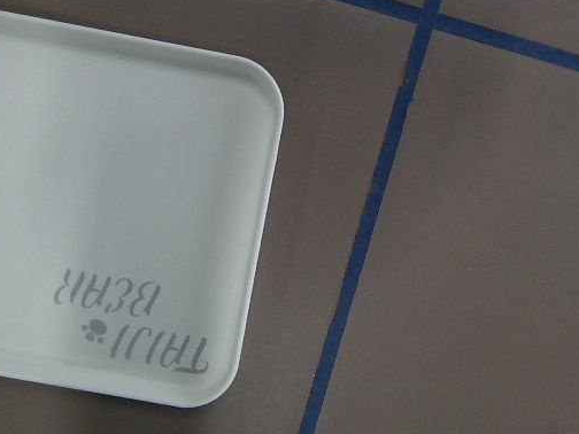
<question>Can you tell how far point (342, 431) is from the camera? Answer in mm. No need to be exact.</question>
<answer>The camera is separated from point (342, 431) by 357mm.</answer>
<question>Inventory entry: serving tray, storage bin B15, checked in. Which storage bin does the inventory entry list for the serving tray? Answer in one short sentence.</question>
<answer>The serving tray is listed in storage bin B15.</answer>
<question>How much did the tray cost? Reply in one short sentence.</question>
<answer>I can't tell the tray's price from the photo.</answer>
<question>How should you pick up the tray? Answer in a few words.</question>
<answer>Grip its raised rim, keeping it level.</answer>
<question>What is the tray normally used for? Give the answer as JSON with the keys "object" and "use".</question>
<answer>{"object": "tray", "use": "carrying or serving food and other items"}</answer>
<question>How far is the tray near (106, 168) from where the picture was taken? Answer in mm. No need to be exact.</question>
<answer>From the lens, the tray near (106, 168) is about 339mm away.</answer>
